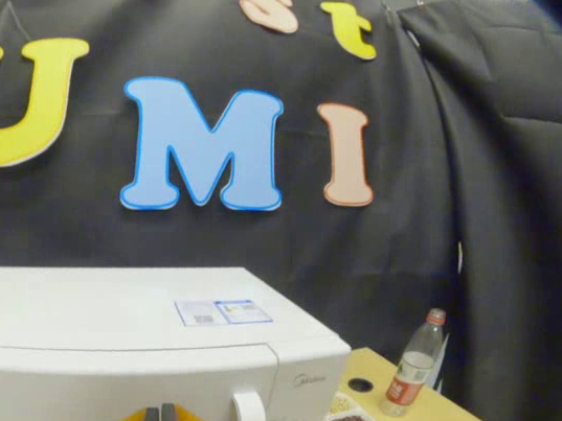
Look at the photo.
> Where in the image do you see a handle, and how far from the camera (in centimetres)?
[248, 420], 20 cm
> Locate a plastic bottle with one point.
[416, 364]
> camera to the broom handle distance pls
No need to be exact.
No broom handle visible
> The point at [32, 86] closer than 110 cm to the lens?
Yes
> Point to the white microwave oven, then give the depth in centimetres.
[79, 372], 16 cm
